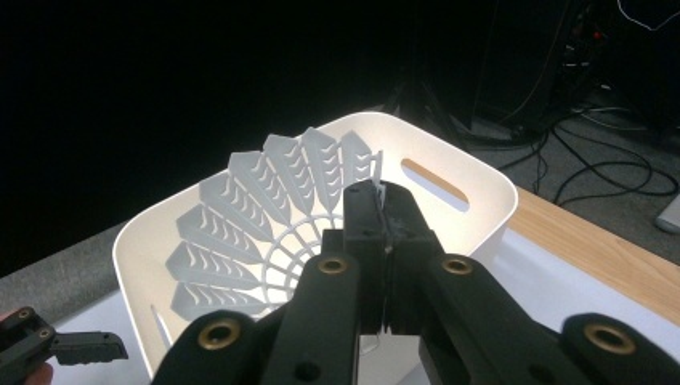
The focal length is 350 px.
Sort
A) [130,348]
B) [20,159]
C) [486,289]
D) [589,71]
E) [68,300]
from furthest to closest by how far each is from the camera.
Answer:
1. [589,71]
2. [68,300]
3. [20,159]
4. [130,348]
5. [486,289]

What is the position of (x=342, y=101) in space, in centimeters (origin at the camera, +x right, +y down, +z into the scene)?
(1.3, -39.8, 154.3)

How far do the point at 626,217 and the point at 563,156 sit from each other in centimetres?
37.2

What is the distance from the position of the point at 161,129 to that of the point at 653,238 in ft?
5.383

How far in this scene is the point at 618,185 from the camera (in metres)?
1.317

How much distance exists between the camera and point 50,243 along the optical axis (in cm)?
110.6

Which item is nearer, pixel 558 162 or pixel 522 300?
pixel 522 300

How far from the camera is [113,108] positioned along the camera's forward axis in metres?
1.015

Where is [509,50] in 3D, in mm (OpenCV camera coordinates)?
(621, -517, 1268)

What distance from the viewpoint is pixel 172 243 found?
288mm

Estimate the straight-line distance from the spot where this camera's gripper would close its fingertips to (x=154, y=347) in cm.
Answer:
16.2

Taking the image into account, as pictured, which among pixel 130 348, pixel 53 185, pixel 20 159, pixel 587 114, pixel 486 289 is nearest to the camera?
pixel 486 289

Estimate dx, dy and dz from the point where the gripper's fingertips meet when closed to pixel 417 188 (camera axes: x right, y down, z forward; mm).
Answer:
(70, -10, 239)

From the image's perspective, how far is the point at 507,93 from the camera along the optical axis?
1.366 metres

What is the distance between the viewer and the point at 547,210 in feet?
1.480

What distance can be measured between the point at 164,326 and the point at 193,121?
41.88 inches

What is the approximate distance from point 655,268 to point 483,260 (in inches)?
10.82

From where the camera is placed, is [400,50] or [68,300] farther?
[400,50]

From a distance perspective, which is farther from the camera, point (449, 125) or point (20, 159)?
point (449, 125)

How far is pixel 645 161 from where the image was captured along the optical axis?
1.398 metres

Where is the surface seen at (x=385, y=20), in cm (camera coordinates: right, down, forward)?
(19.2, -71.4, 144.4)

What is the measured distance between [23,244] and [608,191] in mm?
2000

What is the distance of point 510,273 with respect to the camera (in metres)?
0.364

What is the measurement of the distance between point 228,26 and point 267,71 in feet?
0.654

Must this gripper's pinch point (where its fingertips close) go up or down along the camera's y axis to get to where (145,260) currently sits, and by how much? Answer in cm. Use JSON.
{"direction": "down", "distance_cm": 4.7}

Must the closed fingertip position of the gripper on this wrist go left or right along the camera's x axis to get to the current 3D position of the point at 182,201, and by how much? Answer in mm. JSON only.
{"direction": "left", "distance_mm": 134}

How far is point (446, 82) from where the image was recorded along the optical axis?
1474 millimetres
